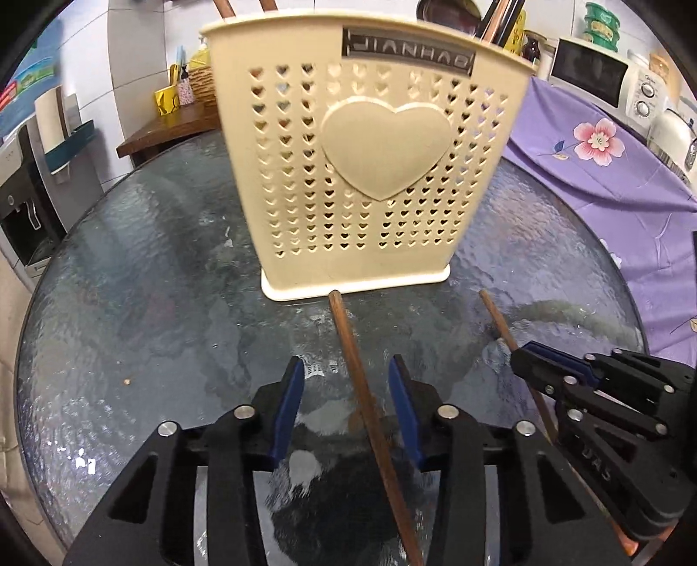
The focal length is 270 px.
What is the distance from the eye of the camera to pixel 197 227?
217mm

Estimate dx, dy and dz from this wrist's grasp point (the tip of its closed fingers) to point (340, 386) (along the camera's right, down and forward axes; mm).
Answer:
(-4, 16, 8)

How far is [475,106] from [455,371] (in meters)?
0.14

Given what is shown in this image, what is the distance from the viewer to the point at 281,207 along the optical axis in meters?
0.12

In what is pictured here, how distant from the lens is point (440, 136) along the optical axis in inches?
3.76

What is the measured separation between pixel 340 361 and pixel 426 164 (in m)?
0.11

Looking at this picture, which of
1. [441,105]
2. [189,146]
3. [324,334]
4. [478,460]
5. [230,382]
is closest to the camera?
[478,460]

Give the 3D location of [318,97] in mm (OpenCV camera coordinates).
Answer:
(-10, -70, 77)

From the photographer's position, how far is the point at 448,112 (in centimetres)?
8.7

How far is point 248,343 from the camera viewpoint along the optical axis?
0.15 meters

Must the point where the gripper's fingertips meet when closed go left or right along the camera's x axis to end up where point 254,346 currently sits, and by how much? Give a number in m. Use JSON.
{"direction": "left", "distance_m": 0.055}

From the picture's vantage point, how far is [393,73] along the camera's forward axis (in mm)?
71

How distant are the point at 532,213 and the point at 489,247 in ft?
0.45

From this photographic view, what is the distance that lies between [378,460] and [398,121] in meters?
0.15

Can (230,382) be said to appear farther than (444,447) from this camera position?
Yes

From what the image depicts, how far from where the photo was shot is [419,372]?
146mm

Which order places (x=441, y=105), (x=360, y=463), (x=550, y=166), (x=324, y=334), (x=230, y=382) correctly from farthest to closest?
(x=550, y=166), (x=324, y=334), (x=230, y=382), (x=360, y=463), (x=441, y=105)

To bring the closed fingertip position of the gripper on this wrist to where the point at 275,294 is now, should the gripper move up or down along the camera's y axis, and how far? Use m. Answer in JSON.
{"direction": "up", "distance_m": 0.034}

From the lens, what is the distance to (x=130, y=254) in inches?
7.63

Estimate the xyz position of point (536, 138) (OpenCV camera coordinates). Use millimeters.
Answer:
(525, -430, 509)

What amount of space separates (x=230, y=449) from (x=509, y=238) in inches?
11.04

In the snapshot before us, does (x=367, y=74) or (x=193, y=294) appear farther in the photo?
(x=193, y=294)

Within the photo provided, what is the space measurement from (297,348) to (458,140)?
13.9 cm

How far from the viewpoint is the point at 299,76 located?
68 millimetres

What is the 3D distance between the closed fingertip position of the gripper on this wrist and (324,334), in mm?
32

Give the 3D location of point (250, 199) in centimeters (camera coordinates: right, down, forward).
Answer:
(-4.3, -4.2, 10.9)

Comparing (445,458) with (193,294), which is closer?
(445,458)
